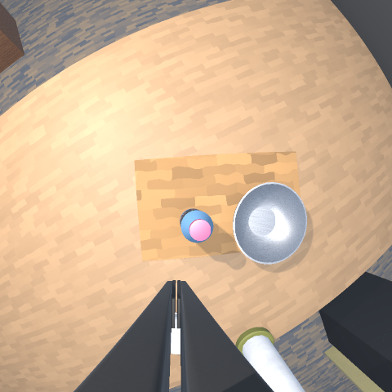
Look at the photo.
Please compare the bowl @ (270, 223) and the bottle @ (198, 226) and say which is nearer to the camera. The bottle.
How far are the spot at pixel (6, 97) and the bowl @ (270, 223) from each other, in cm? The distance is about 187.7 centimeters.
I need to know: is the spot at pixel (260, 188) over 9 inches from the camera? Yes.
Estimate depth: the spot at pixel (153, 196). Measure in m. 0.461 meters from the camera.
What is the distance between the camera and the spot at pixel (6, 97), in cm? Close to 124.1 centimeters.
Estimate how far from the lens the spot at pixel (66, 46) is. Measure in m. Somewhere near 1.289 meters.
